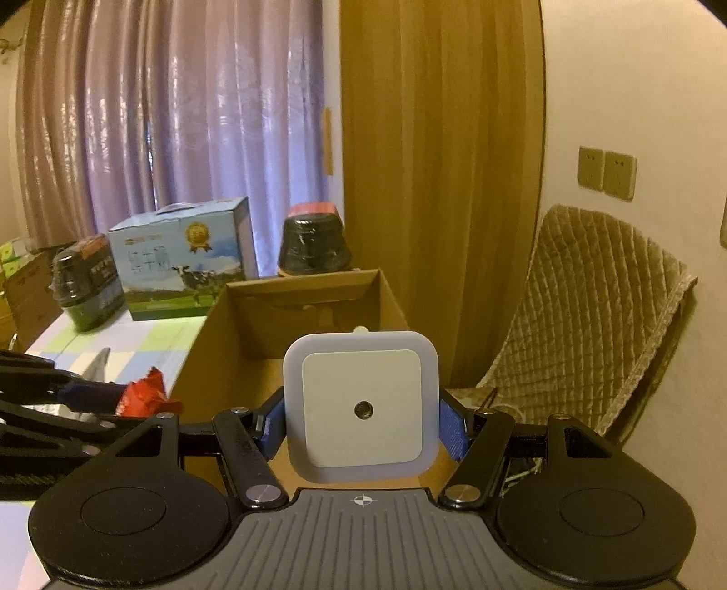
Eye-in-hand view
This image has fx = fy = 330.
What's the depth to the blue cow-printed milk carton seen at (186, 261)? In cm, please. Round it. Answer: around 55 cm
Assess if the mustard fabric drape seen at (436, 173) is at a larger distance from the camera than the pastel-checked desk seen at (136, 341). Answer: yes
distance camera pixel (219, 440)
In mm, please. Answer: around 77 mm
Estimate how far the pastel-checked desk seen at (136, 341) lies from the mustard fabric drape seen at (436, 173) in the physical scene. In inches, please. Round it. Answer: around 28 in
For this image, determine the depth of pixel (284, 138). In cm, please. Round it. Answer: around 129 cm
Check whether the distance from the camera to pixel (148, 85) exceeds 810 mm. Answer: yes
